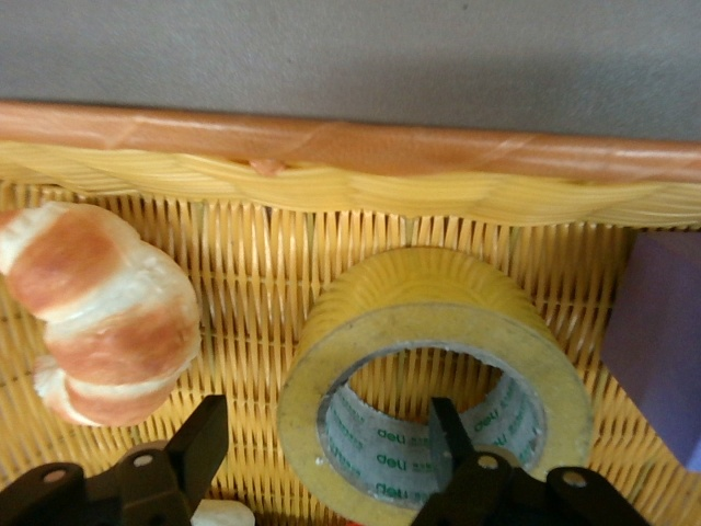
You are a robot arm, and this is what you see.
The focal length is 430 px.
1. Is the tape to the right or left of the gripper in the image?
right
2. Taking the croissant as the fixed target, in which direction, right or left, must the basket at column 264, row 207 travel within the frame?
left
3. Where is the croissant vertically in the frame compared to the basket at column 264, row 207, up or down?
down
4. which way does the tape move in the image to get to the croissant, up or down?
up
